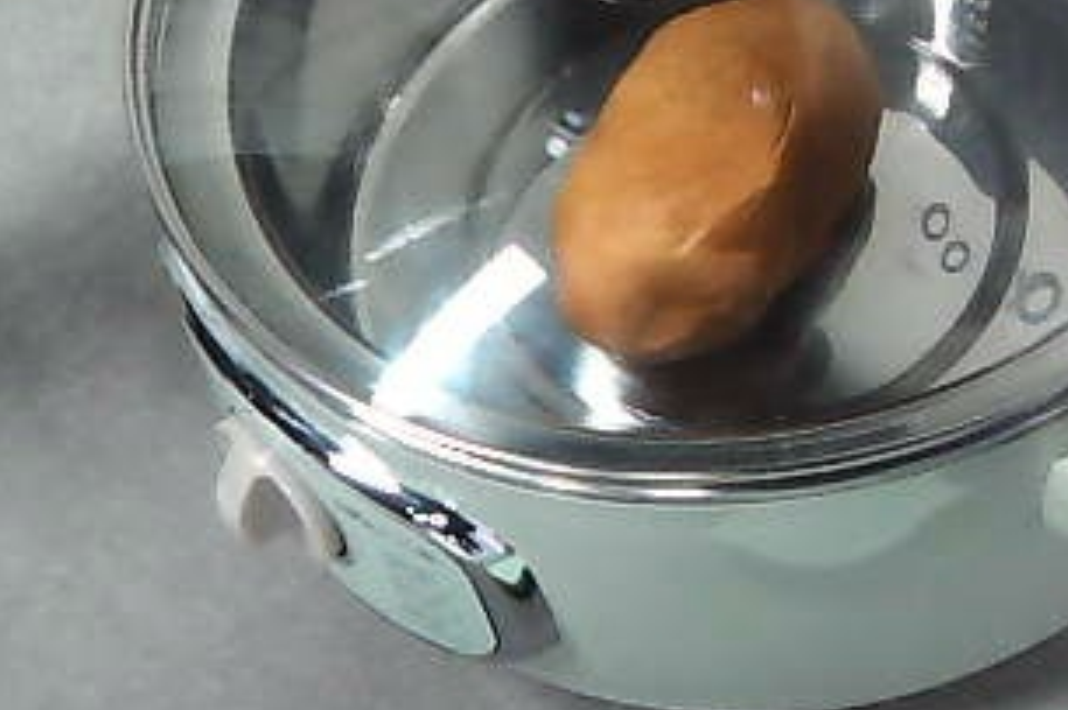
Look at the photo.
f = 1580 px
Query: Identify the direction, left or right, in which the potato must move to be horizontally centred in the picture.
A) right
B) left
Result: B
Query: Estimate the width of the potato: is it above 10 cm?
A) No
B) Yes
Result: A
